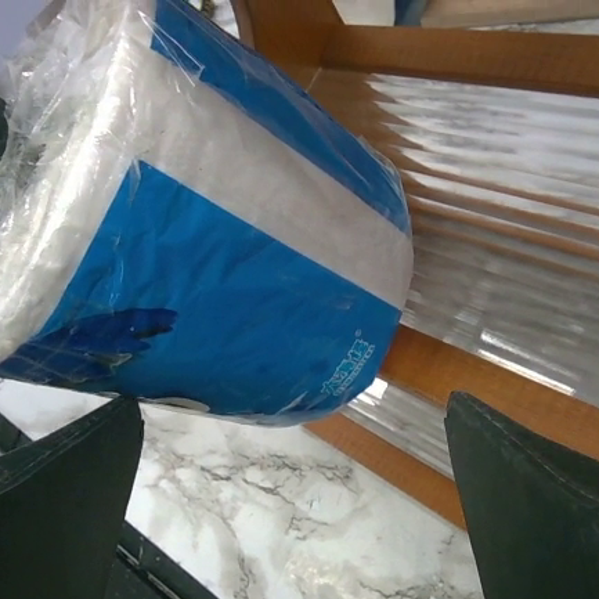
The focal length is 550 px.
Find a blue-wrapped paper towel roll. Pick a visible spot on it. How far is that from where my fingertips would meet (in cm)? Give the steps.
Where the fingertips would meet: at (291, 406), depth ≈ 14.9 cm
Blue-wrapped paper towel roll: at (181, 238), depth ≈ 11.1 cm
Forward = object depth − fingertip depth = 11.1 − 14.9 = -3.8 cm
Right of the fingertips ≈ -2.1 cm
Down from the fingertips ≈ -3.9 cm
Straight-line distance = √(forward² + right² + down²) = √((-3.8)² + (-2.1)² + (-3.9)²) = 5.8 cm
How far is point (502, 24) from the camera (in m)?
0.420
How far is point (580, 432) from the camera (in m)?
0.150
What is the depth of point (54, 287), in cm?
10.2
